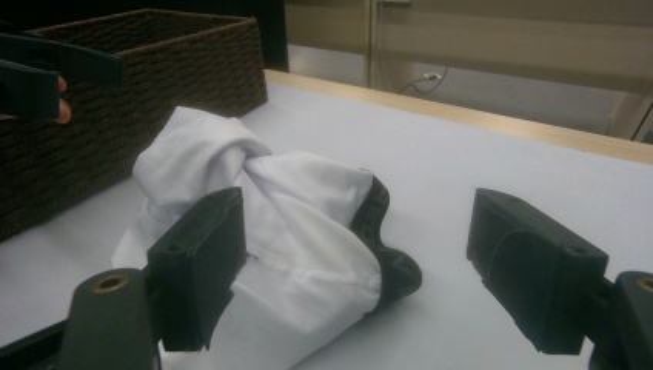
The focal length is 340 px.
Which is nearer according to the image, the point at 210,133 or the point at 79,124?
the point at 210,133

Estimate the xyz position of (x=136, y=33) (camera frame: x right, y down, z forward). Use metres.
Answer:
(-0.331, -0.264, 0.579)

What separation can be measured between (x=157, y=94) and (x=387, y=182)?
276 millimetres

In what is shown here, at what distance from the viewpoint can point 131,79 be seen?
353 mm

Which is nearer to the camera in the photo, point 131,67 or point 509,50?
point 131,67

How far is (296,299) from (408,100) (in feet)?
1.51

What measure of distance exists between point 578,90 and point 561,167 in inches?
102.69

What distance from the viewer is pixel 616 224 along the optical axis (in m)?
0.29

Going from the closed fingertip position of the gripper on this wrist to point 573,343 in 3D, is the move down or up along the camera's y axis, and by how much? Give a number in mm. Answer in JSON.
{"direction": "down", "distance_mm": 27}

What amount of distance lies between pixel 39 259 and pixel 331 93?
18.48 inches

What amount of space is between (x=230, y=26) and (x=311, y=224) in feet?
1.15

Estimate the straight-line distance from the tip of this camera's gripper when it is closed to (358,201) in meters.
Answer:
0.12

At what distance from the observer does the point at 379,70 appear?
6.862 ft

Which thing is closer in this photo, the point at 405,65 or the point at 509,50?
the point at 509,50

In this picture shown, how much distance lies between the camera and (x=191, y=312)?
0.225 feet

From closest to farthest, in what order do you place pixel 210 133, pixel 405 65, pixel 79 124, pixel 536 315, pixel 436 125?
pixel 536 315
pixel 210 133
pixel 79 124
pixel 436 125
pixel 405 65

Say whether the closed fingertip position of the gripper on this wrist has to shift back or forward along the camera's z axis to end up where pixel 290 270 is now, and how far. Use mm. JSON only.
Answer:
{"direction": "forward", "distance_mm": 83}

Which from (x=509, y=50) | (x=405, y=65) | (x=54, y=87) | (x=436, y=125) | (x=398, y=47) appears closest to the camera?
(x=54, y=87)

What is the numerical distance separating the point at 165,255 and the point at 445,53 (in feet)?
6.27

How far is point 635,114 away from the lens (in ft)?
4.75

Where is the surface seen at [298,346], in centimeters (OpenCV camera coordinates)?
(-1.7, 9.6, 19.8)

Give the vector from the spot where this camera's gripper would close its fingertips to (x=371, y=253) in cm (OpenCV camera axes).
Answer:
(2.0, 3.6, 9.6)

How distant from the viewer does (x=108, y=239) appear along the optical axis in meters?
0.30

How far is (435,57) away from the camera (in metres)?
1.76

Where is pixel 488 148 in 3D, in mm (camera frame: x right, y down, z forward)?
(194, -43, 398)

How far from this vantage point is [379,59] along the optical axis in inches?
76.51

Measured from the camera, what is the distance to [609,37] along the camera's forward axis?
1.36 meters
